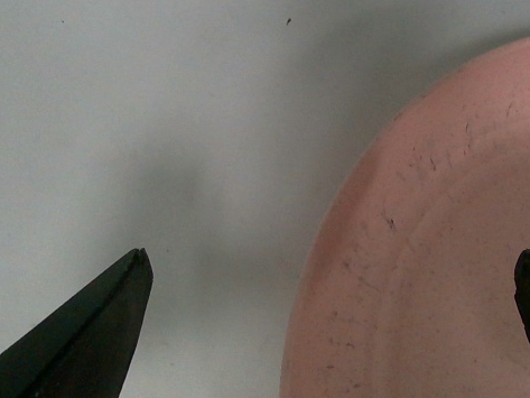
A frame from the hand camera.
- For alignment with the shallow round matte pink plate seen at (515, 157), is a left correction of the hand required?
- no
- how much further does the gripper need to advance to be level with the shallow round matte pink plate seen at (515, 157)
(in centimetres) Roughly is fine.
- around 6 centimetres
